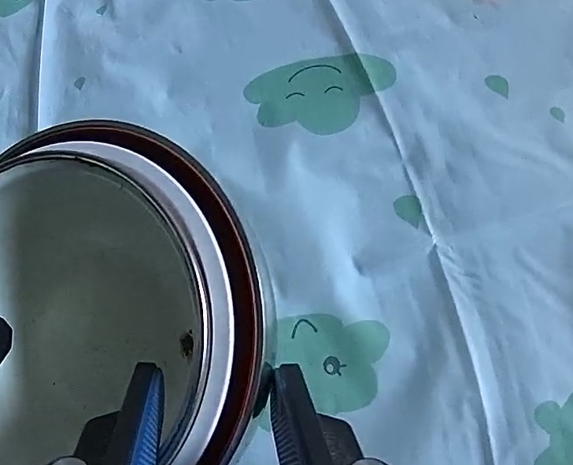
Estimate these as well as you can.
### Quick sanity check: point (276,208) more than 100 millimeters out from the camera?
yes

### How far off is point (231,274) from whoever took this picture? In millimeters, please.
112 millimeters or so.

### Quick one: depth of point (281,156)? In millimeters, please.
Point (281,156) sits about 204 millimeters away.

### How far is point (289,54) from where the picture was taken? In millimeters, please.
Approximately 223 millimeters.

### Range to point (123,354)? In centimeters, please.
It's roughly 15.2 centimeters from the lens.

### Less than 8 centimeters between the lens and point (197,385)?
no

